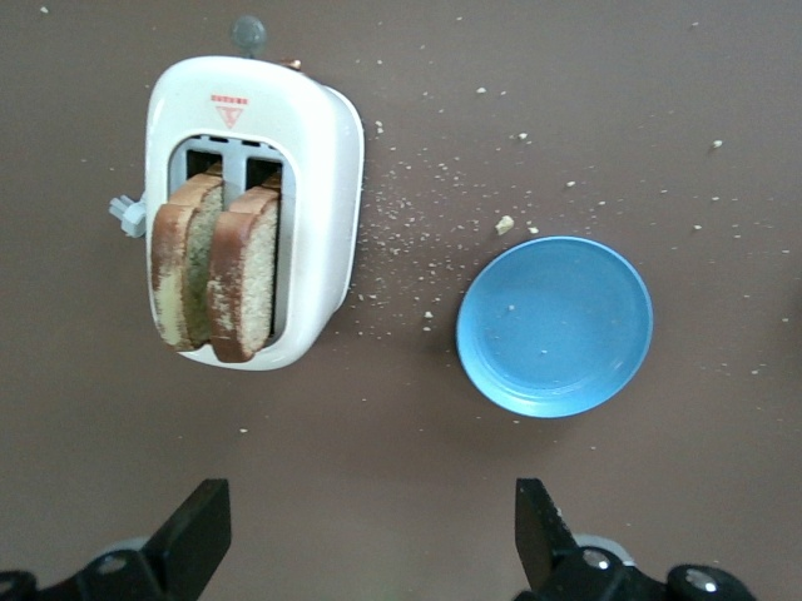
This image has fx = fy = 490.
1. From this photo, how wide is the blue plate? Roughly is fine.
Around 0.20 m, I'd say.
2. What distance separates the slice at column 184, row 219 from the blue plate at column 555, row 319? Roughly is fine.
The distance is about 0.37 m.
3. From this vantage point, how far off is the blue plate? Roughly is fine.
Roughly 0.51 m.
